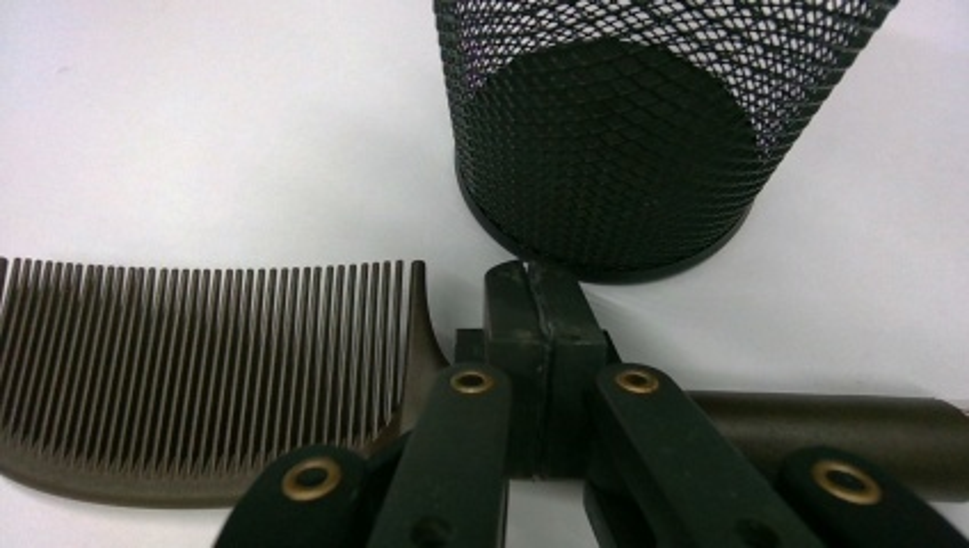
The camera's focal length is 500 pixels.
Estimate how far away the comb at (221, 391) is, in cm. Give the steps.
Real size ≈ 4.8 cm
Edge pixels: (221, 503), (223, 271)
Apparent size = √((223 − 221)² + (503 − 271)²) = 232 px
Distance = focal length × real size ÷ apparent size = 500 × 4.8 ÷ 232 = 10.3 cm
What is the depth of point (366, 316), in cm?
10.3
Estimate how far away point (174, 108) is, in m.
0.159
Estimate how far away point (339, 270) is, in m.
0.108
